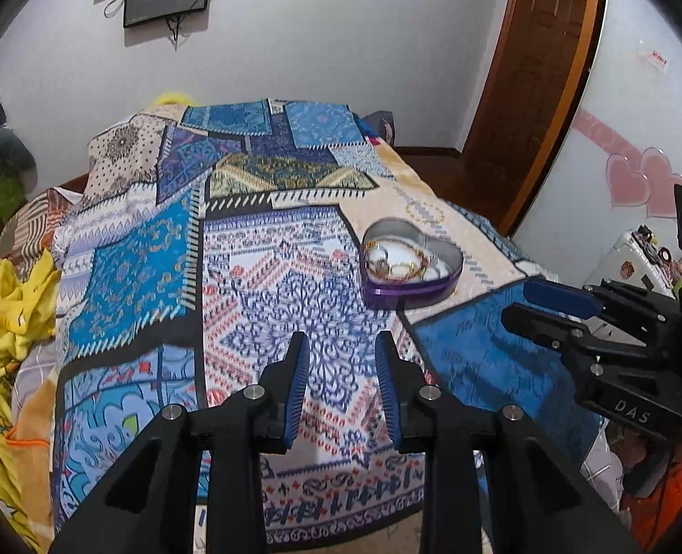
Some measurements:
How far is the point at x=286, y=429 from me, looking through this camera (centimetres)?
7.0 centimetres
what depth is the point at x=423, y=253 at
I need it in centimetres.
26.7 centimetres
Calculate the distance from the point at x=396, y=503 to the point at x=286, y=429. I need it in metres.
0.123 metres
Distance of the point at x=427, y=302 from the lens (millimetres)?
241 millimetres
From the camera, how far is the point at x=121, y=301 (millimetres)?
231 millimetres
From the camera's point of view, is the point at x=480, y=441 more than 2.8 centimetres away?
yes
